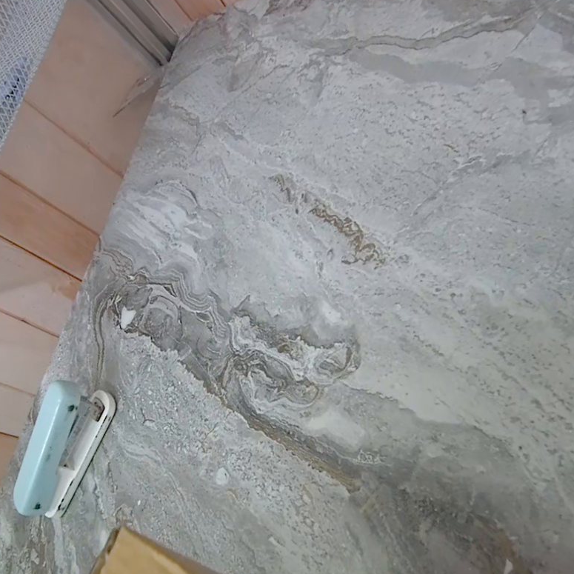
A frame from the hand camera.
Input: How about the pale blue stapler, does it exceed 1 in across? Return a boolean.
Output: true
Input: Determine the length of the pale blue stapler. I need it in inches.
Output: 4.0 in
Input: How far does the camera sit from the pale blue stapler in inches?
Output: 15.7 in
